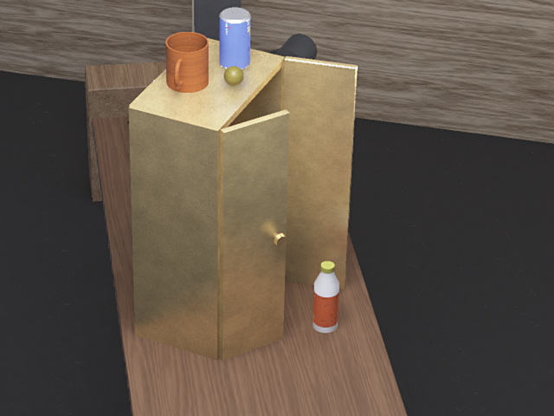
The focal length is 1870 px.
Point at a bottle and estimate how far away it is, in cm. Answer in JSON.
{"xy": [325, 299], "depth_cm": 417.9}
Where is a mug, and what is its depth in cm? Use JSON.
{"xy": [187, 61], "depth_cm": 388.3}
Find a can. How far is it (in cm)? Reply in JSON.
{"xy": [235, 38], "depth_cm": 395.6}
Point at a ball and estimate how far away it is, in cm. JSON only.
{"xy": [234, 75], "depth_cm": 392.4}
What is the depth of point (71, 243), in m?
6.12
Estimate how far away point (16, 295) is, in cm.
588.5
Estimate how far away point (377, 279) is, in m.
6.00
